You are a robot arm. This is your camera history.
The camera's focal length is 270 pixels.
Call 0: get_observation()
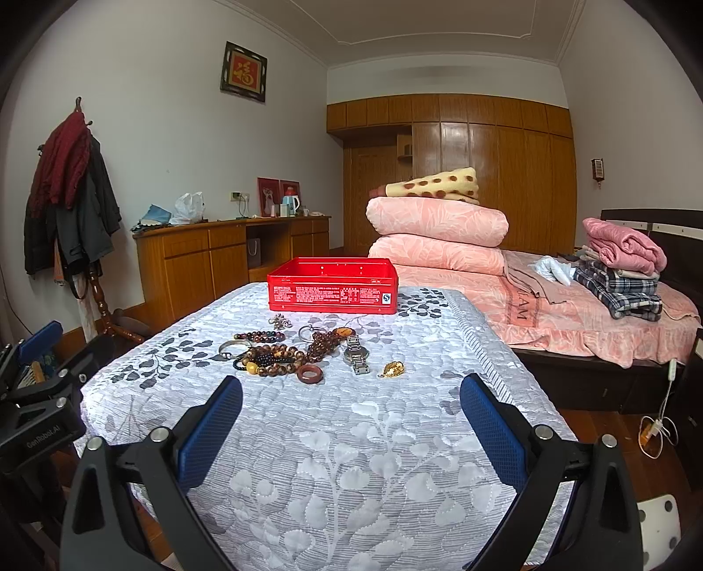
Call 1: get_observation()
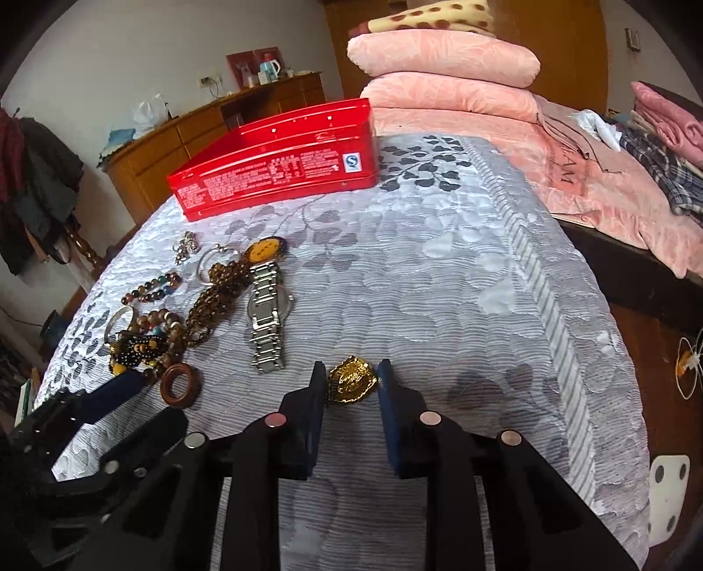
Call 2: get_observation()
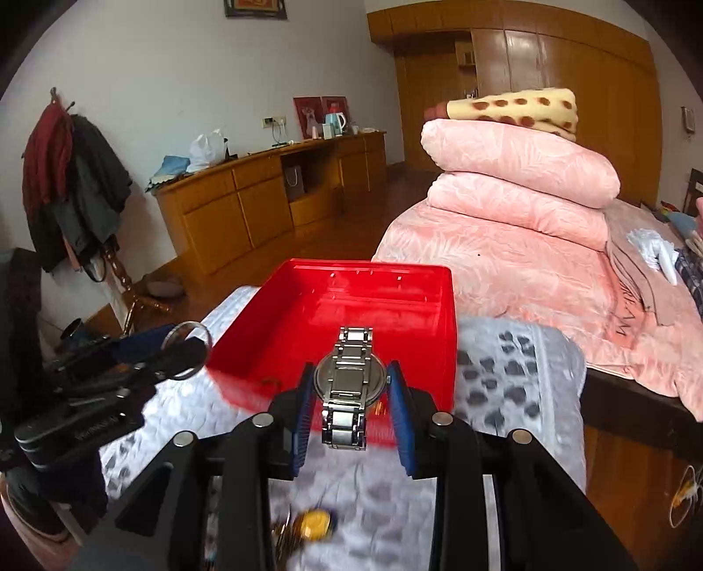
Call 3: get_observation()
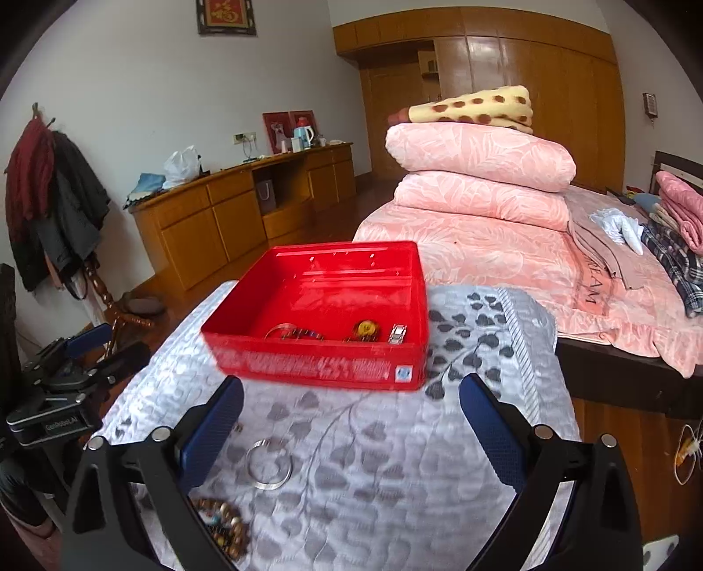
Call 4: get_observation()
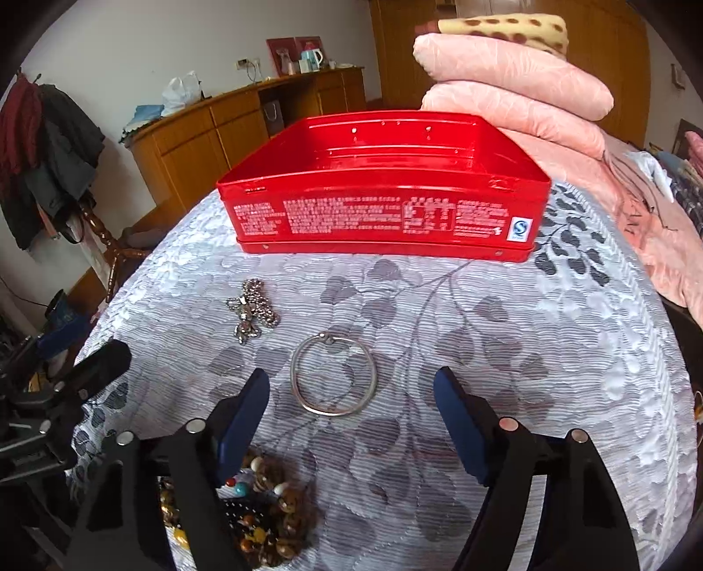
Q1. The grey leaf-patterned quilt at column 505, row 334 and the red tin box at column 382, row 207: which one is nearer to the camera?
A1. the grey leaf-patterned quilt

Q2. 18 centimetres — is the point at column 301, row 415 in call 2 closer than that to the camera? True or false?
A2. true

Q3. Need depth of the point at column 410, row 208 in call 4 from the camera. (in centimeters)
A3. 16.5 centimetres

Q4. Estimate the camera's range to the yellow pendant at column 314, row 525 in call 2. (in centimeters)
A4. 16.7 centimetres

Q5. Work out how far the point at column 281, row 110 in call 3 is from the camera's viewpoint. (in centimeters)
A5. 221.6 centimetres

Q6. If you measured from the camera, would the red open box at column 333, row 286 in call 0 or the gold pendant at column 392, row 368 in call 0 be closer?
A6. the gold pendant

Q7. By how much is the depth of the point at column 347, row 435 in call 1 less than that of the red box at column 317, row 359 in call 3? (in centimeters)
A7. 14.2 centimetres

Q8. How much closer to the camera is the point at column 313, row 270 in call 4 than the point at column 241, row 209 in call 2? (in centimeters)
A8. 134.3 centimetres

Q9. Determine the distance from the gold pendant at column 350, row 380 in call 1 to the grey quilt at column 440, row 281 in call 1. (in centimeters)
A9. 8.2 centimetres

